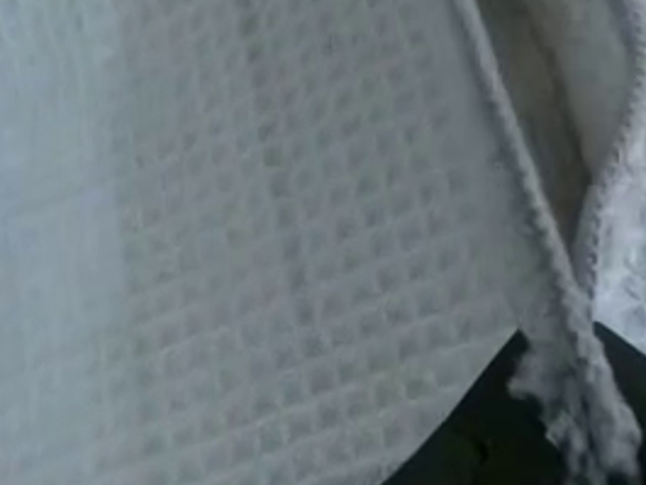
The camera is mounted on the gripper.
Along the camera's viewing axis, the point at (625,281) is 139 mm out.
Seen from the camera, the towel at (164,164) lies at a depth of 211 mm.
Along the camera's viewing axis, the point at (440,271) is 166 mm out.
